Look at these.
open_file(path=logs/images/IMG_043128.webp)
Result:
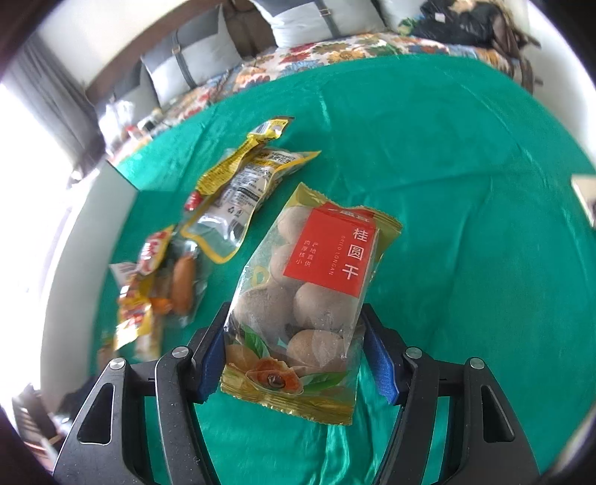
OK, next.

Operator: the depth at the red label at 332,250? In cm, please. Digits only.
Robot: 10
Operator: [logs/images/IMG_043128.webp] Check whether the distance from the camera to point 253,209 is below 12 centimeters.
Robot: No.
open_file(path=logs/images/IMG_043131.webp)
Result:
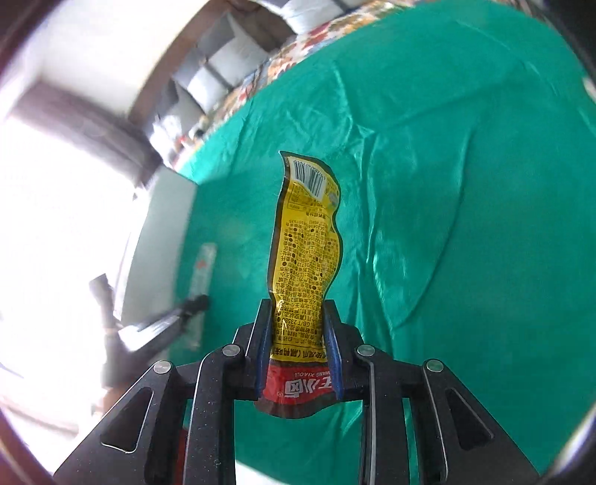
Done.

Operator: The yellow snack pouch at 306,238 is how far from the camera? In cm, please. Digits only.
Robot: 12
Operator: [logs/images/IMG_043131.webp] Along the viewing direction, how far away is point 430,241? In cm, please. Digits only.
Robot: 14
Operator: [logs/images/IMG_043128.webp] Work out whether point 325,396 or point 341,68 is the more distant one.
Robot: point 341,68
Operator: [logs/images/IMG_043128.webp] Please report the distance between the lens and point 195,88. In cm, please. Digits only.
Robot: 93
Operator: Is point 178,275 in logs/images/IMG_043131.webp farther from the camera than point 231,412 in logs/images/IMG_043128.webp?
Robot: Yes.
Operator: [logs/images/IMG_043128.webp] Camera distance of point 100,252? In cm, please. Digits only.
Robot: 29
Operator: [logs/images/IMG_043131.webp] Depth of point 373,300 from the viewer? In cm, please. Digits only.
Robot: 15
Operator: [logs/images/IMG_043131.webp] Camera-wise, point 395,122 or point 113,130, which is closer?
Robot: point 395,122
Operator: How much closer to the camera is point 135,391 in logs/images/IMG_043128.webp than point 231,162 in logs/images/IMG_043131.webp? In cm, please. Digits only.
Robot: 36
